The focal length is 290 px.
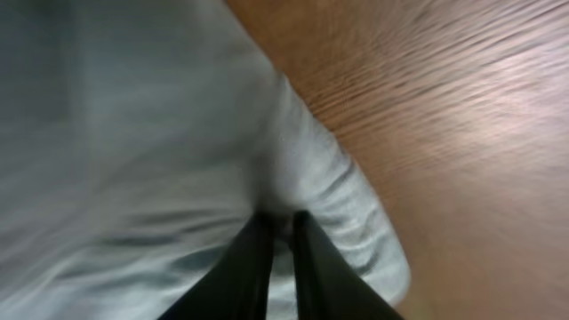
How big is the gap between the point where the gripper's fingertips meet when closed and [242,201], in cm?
2.5

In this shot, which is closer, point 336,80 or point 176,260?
point 336,80

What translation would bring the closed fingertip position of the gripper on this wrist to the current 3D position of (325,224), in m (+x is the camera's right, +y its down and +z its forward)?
(0.016, -0.012, 0.007)

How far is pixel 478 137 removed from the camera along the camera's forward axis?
0.287 feet

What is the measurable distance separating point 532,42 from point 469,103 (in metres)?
0.02

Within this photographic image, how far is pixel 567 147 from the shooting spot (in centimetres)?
8.8

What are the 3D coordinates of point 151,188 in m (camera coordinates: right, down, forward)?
(-0.043, 0.010, 0.096)

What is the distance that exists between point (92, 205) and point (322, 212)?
7.9cm

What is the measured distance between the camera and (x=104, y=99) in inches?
3.19

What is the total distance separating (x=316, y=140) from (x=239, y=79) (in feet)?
0.10

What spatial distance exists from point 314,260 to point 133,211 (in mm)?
69

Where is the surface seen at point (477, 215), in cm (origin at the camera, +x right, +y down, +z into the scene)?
(7.3, 2.1, 10.6)

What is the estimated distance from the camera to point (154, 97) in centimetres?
8.1

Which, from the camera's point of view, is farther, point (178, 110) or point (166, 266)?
point (166, 266)

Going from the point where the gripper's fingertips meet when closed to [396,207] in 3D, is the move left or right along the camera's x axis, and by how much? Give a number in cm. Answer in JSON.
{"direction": "right", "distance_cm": 4.2}

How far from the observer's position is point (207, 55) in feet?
0.25

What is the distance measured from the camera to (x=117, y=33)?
7.2 cm

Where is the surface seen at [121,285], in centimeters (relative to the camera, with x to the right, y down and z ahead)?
(-6.5, 5.1, 11.6)

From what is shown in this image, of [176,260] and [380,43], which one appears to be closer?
[380,43]

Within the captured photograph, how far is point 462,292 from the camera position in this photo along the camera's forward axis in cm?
13.5

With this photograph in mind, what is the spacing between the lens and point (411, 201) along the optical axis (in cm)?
10.4

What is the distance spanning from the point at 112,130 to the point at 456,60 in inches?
3.89

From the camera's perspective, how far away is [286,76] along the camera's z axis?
0.261 ft

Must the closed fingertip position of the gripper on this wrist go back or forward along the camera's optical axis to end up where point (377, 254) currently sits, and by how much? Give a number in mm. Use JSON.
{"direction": "forward", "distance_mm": 21}

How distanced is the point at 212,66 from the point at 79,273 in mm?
98
